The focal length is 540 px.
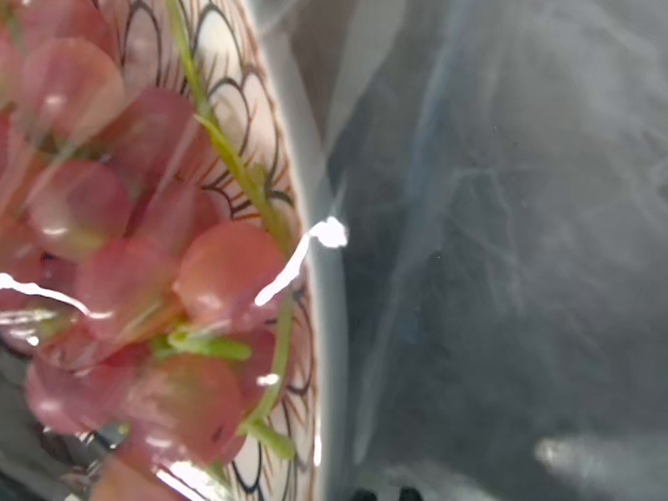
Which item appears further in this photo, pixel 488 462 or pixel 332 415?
pixel 488 462

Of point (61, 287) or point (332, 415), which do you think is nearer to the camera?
point (332, 415)

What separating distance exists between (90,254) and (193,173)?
0.075 ft

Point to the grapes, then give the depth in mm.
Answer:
(94, 206), 104 mm

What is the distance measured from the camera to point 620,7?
7.7cm

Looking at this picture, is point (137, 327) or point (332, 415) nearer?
point (332, 415)

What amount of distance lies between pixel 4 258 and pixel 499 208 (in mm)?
92

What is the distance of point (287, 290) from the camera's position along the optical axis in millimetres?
92

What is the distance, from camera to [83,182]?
105mm

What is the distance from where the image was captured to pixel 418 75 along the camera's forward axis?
0.101 metres

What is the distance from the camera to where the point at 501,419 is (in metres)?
0.101

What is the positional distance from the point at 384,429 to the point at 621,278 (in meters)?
0.059

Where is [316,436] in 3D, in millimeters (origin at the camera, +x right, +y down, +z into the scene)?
(-2, 24, 79)

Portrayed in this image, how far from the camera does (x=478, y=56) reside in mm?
92

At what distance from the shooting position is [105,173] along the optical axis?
106 millimetres

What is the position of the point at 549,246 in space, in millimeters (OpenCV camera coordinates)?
(37, -1, 90)

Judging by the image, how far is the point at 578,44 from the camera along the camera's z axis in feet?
0.268

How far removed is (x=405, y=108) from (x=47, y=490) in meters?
0.103
